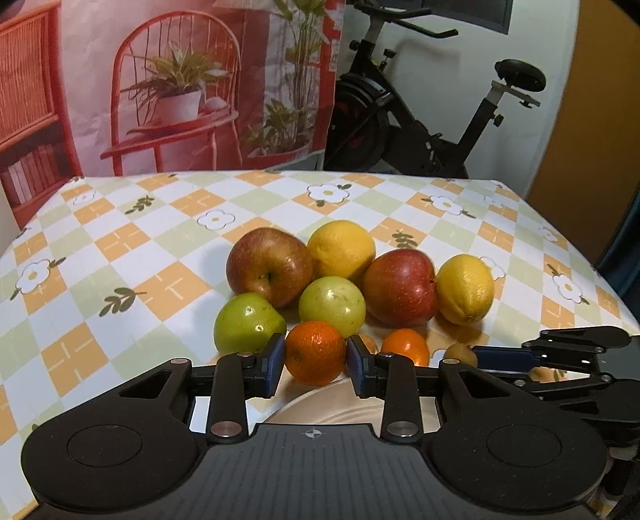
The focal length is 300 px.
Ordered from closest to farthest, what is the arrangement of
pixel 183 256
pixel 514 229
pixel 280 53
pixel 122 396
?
pixel 122 396 < pixel 183 256 < pixel 514 229 < pixel 280 53

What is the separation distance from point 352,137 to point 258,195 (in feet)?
3.517

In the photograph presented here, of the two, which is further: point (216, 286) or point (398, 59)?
point (398, 59)

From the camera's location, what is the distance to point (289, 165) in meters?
1.184

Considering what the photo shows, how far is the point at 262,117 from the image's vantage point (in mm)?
944

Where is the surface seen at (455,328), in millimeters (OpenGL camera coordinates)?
(124, -51, -239)

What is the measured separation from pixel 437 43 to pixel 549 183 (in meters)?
0.916

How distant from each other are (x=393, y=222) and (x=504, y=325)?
0.596 ft

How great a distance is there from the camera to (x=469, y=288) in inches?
8.28

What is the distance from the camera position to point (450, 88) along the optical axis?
110.9 cm

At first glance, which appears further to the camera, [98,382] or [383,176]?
[383,176]

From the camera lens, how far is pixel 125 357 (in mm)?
188

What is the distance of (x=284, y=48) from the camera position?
0.820 meters

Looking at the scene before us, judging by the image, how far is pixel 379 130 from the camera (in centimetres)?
119.3

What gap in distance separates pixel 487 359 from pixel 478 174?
1365 millimetres

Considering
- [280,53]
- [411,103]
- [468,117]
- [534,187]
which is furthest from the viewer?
[411,103]

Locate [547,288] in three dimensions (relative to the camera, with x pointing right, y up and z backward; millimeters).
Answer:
(291, -22, -290)

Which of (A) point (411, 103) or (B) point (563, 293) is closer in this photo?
(B) point (563, 293)

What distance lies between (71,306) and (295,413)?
0.748ft

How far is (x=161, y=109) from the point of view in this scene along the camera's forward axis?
2.099 ft

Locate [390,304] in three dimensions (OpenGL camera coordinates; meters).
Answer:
(0.054, -0.024, -0.208)

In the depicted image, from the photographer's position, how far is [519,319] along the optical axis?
0.250 metres

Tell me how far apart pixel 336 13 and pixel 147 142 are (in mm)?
882
